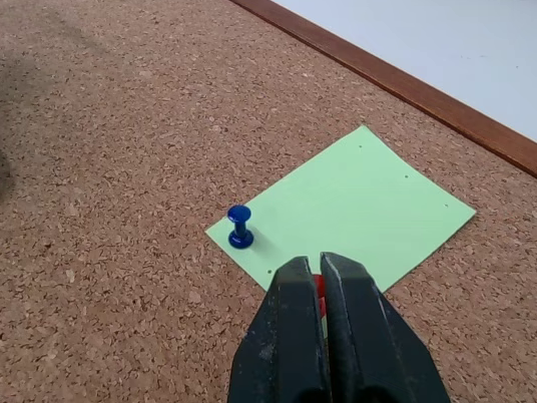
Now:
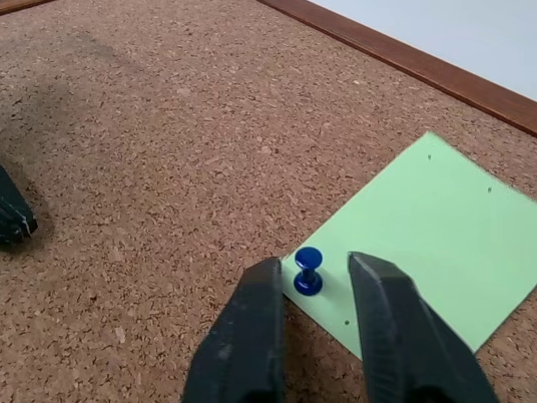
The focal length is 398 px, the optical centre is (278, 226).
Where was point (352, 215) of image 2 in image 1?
[286, 185]
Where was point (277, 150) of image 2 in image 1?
[226, 129]
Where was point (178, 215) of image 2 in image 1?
[131, 179]
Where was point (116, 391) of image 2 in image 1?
[63, 320]
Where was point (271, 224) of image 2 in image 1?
[214, 190]
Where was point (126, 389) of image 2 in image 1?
[72, 319]
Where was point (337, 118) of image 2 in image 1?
[283, 105]
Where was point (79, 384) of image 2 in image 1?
[30, 314]
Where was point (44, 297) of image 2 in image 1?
[1, 243]
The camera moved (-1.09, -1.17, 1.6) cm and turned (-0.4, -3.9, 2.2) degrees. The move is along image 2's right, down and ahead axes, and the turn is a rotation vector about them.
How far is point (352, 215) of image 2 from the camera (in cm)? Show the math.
In image 1: (286, 185)
Lens distortion: small
Without the rotation = (286, 185) rotated by (0.4, 3.9, -2.2) degrees = (312, 181)
Shift in x = 312 - 352 = -40 px
Pixels from centre = 312 - 278 = 34 px
Depth = (focal length * move right - pixels from centre * move ahead) / shift = (398 * (-1.09) - 34 * 1.6) / (-40) = (-433.82 - 54.4) / (-40) = -488.22 / (-40) = 12.2 cm
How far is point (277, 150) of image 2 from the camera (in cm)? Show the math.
In image 1: (226, 129)
Lens distortion: small
Without the rotation = (226, 129) rotated by (0.4, 3.9, -2.2) degrees = (250, 128)
Shift in x = 250 - 277 = -27 px
Pixels from centre = 250 - 278 = -28 px
Depth = (focal length * move right - pixels from centre * move ahead) / shift = (398 * (-1.09) - (-28) * 1.6) / (-27) = (-433.82 - (-44.8)) / (-27) = -389.02 / (-27) = 14.4 cm
